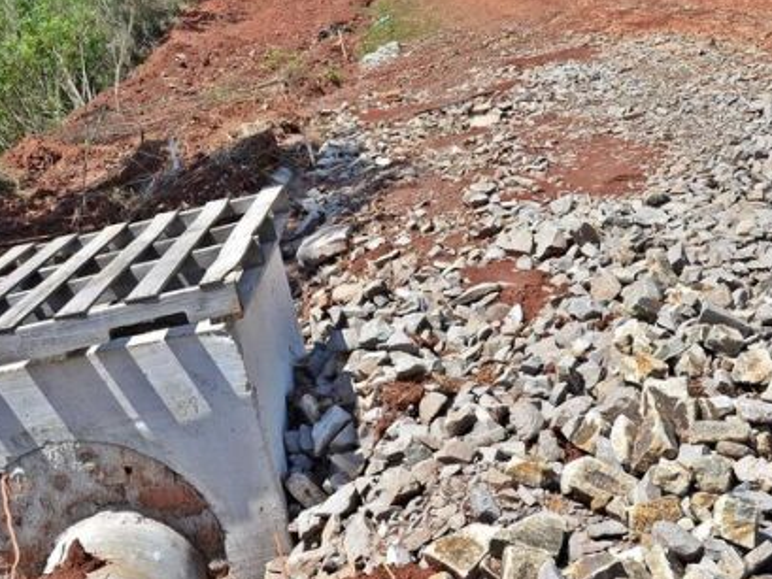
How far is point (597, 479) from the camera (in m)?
3.184
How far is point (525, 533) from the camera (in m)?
2.988
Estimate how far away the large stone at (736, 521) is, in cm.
287.3
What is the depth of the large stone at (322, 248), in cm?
605.9
